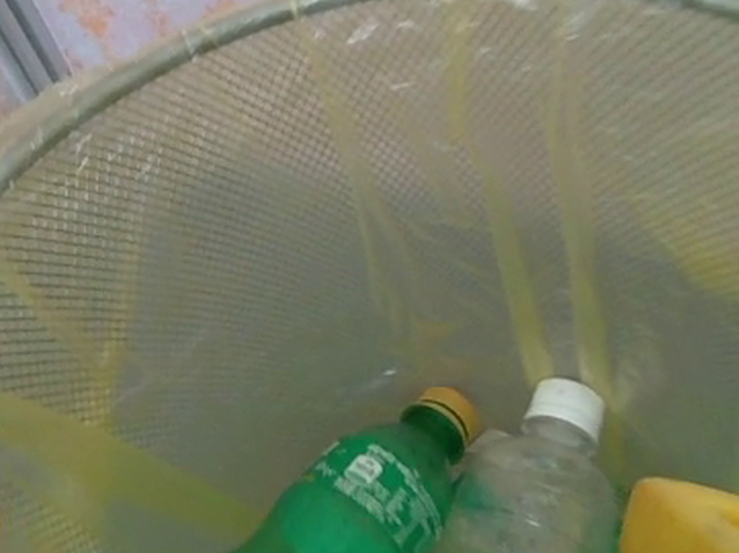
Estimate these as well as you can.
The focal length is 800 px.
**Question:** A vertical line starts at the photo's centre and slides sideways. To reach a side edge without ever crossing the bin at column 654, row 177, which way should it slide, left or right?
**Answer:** Left.

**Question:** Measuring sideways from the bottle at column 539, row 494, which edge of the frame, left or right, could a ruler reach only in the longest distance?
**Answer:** Left.

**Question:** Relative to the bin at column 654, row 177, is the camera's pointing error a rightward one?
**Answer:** No.

